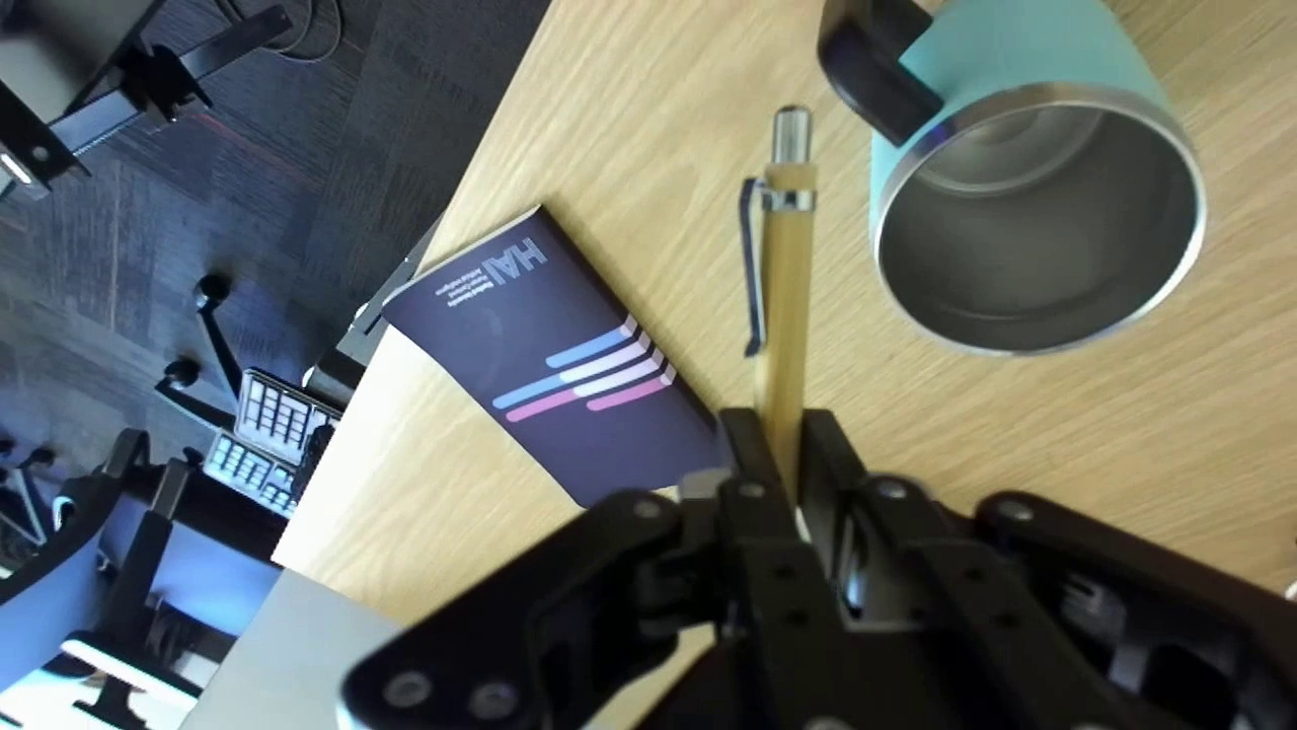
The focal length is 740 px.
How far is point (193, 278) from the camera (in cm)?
178.1
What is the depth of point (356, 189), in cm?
148.2
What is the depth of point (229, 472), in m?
1.093
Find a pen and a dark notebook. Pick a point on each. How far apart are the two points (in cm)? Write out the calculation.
Pen: pixel (781, 262), depth ≈ 15.1 cm
Dark notebook: pixel (511, 312), depth ≈ 43.9 cm
Gap across the image ≈ 10.9 cm
Depth gap = 43.9 - 15.1 = 28.8 cm
Total distance = sqrt(gap across the image^2 + depth gap^2) = sqrt(10.9^2 + 28.8^2) = 30.8 cm
